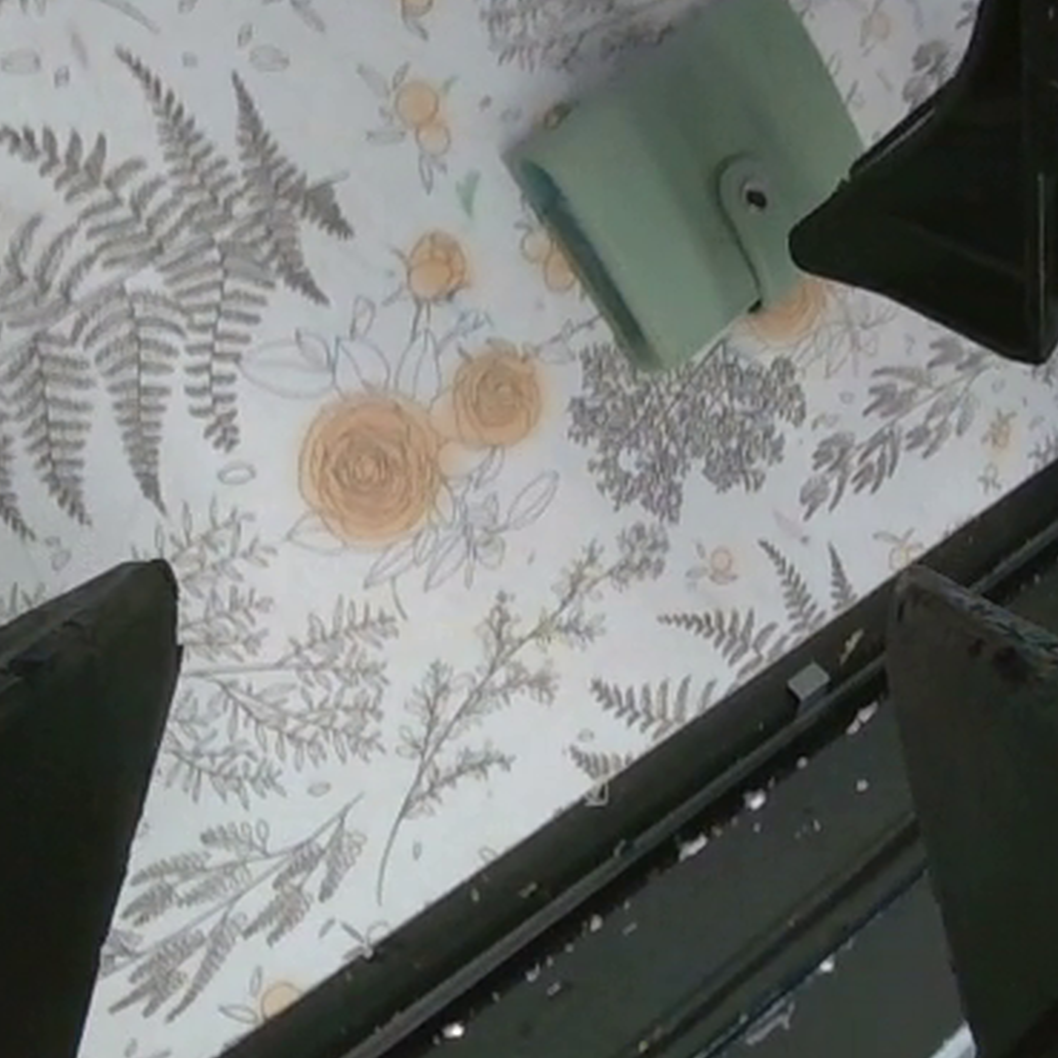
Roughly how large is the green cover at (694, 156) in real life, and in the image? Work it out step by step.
Physical size ≈ 8.1 cm
Edge pixels: (633, 68), (787, 292)
Size in pixels = √((787 - 633)² + (292 - 68)²) = 272 px
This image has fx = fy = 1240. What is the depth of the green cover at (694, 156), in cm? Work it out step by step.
Distance = focal length · physical size / size in pixels = 1240 · 8.1 / 272 = 36.9 cm
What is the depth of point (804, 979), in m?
0.385
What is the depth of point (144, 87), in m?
0.299
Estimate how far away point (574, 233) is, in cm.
35.0
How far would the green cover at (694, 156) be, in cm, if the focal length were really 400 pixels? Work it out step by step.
Distance = focal length · physical size / size in pixels = 400 · 8.1 / 272 = 11.9 cm
